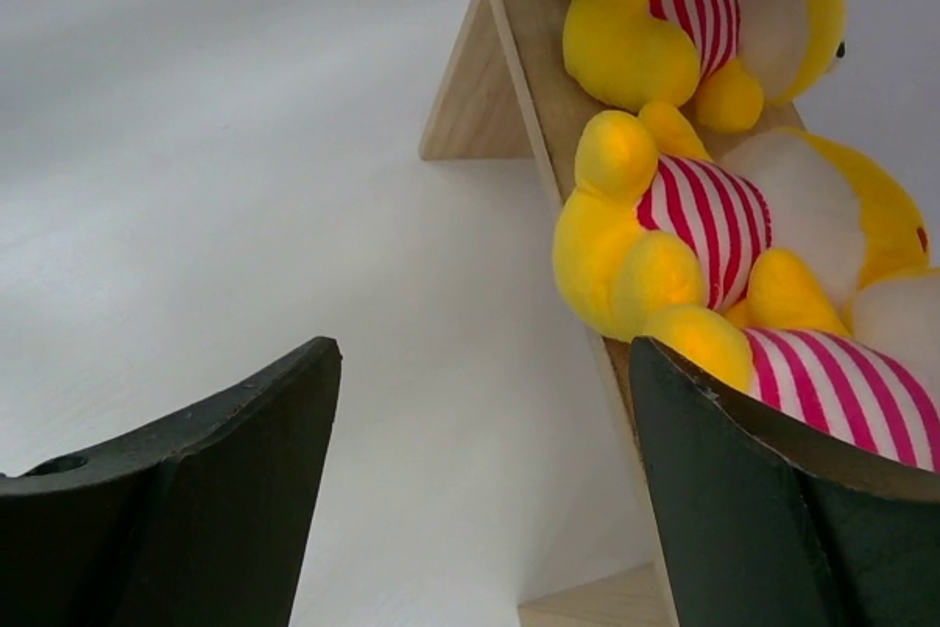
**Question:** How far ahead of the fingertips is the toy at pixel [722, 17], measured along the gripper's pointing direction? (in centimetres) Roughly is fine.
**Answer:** 22 cm in the pointing direction.

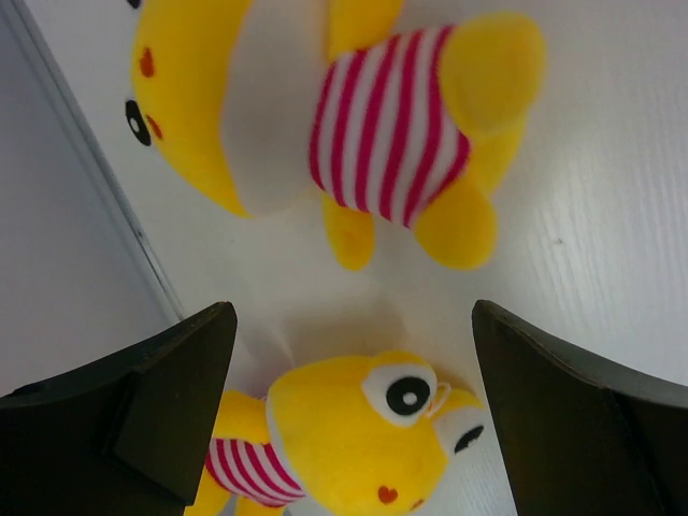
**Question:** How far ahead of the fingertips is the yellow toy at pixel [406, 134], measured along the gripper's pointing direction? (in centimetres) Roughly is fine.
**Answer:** 6 cm in the pointing direction.

